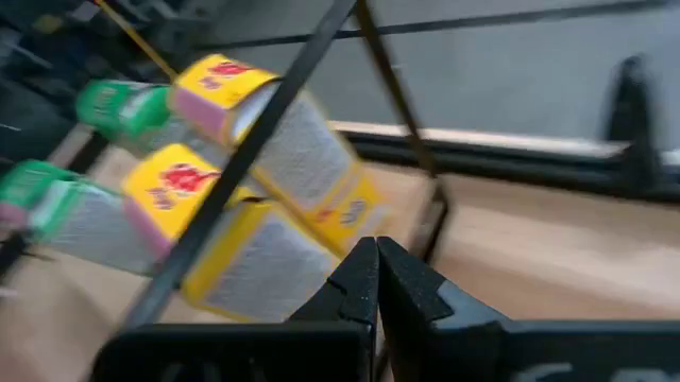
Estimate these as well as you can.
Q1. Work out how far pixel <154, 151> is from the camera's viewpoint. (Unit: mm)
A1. 205 mm

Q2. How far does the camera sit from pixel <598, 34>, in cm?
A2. 134.9 cm

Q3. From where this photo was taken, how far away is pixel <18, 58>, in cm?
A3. 257.4 cm

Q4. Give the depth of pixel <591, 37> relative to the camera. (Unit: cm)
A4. 135.5 cm

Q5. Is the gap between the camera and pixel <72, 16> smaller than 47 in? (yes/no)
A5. No

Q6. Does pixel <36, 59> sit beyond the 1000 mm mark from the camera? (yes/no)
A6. Yes

